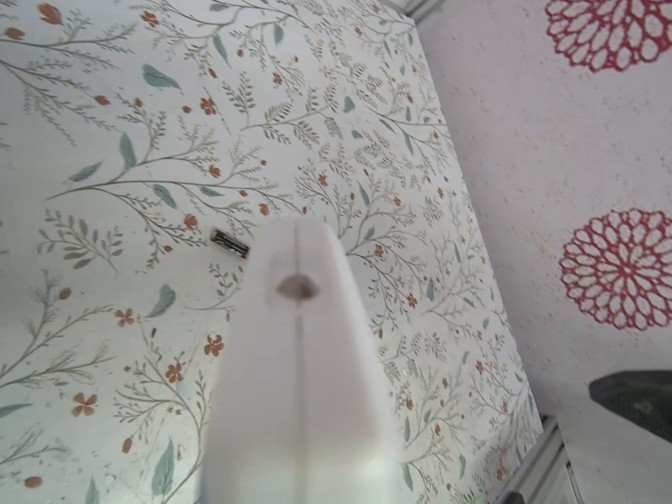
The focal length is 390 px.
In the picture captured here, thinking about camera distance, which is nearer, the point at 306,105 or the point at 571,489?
the point at 306,105

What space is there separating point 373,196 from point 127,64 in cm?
29.7

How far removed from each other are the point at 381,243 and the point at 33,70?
36.2 cm

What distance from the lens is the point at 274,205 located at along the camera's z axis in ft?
1.213

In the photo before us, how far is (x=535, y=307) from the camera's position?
707 millimetres

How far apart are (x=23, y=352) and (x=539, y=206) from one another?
72.3cm

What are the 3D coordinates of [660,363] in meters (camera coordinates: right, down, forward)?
(0.468, 0.152, 0.609)

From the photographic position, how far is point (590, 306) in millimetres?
656

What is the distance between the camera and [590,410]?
2.202 ft

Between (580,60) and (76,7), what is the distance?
678 millimetres

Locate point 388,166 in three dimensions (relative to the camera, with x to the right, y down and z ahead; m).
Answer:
(0.068, -0.109, 0.539)

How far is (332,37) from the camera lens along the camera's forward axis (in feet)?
1.727

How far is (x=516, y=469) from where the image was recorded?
1.849 feet

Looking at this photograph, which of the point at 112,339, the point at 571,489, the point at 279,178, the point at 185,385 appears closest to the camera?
the point at 112,339

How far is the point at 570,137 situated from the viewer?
655mm

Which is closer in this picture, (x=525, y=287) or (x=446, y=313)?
(x=446, y=313)

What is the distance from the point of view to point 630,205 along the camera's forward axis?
616mm

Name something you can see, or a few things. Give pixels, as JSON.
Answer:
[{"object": "remote", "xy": [298, 399]}]
